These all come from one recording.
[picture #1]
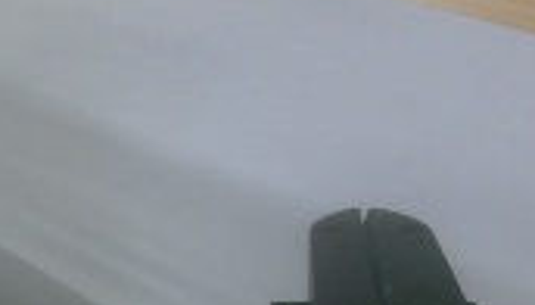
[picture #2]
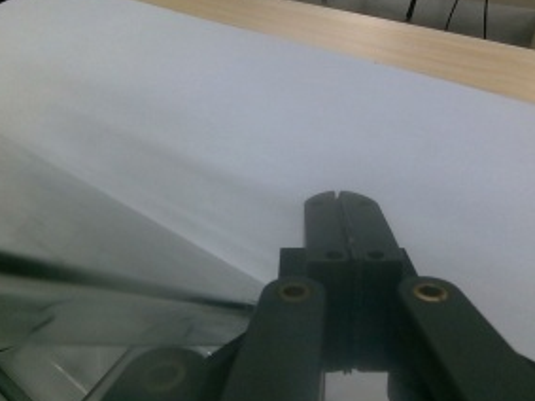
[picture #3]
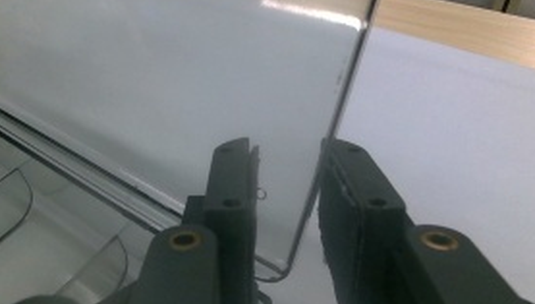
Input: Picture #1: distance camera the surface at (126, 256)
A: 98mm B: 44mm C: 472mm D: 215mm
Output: D: 215mm
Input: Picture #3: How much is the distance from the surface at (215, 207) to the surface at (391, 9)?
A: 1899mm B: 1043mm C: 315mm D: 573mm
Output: C: 315mm
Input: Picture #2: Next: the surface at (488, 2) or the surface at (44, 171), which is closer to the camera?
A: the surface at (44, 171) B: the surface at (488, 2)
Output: A: the surface at (44, 171)
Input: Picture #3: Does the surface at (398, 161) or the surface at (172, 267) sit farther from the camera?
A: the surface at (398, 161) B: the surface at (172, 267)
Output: A: the surface at (398, 161)
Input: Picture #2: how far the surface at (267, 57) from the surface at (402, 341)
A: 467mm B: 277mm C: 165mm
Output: B: 277mm
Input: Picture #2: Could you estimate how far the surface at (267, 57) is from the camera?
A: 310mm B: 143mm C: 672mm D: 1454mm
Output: A: 310mm
